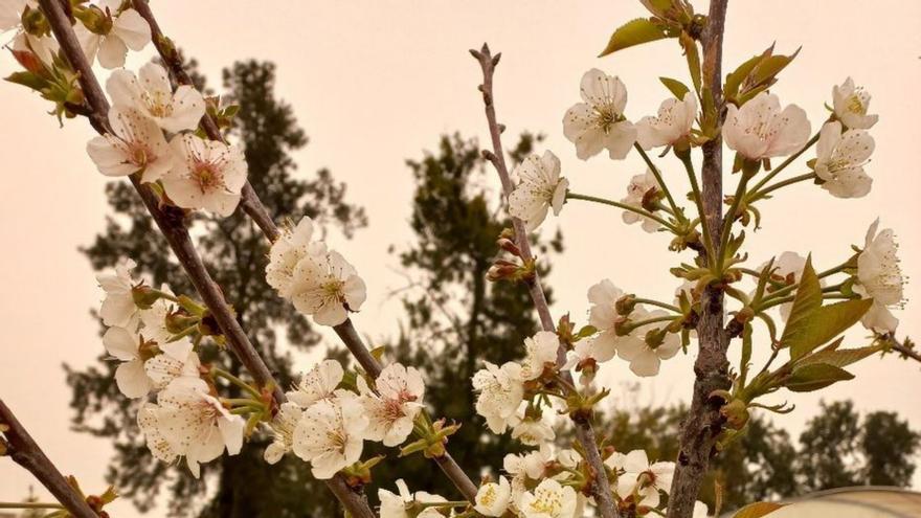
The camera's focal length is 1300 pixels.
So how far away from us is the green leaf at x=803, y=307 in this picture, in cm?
35.5cm
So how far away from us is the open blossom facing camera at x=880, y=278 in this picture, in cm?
39.1cm
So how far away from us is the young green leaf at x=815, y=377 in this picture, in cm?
35.7cm
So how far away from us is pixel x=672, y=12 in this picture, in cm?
41.3cm
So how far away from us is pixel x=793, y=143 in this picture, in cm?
38.8cm
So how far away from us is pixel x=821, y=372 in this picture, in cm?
35.5cm
